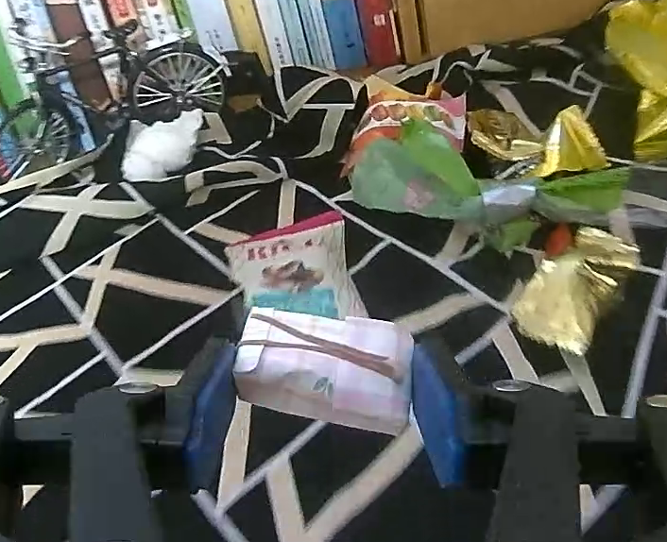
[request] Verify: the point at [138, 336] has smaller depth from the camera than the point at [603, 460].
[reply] No.
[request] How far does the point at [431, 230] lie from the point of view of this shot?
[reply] ~353 mm.
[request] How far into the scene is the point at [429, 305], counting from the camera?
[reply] ~314 mm.
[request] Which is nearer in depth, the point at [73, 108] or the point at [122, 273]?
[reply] The point at [122, 273].
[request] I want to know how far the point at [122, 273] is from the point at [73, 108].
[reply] ~154 mm.
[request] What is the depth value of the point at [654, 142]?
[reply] ~351 mm.
